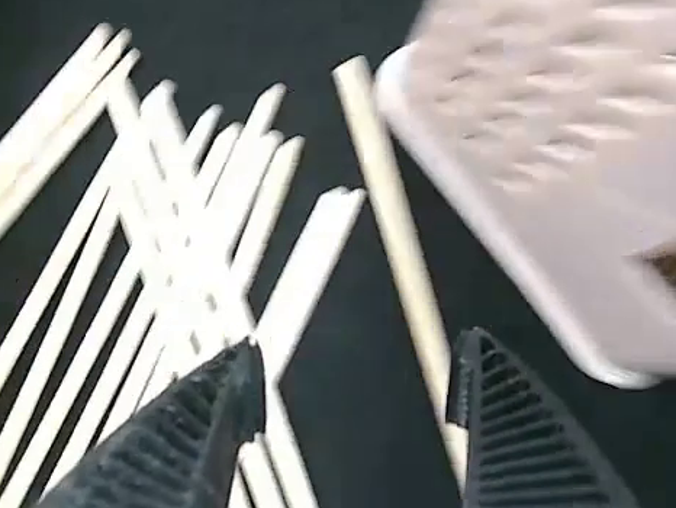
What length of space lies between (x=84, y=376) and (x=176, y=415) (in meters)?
0.112

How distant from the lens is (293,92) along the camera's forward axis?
241 millimetres

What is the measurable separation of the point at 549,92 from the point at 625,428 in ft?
0.435

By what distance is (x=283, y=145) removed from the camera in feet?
0.773

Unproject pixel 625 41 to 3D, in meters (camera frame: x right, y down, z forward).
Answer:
(0.062, -0.045, 0.143)

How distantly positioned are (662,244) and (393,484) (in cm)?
11.2

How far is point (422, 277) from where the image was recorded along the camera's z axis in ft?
0.766

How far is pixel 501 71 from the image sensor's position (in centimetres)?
18.2

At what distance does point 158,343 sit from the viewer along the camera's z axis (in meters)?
0.212

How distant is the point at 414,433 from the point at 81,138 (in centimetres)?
15.0

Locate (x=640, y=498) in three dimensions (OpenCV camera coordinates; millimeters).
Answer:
(107, 87, 231)

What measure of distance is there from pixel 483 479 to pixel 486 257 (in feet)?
0.503

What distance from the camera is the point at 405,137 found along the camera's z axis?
243 mm

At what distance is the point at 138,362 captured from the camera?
0.210 metres

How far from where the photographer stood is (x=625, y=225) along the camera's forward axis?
17.8 centimetres

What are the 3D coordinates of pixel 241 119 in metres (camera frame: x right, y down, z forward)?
(-0.034, -0.048, 0.234)

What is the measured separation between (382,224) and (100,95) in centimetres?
10.7

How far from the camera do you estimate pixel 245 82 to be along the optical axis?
237 millimetres
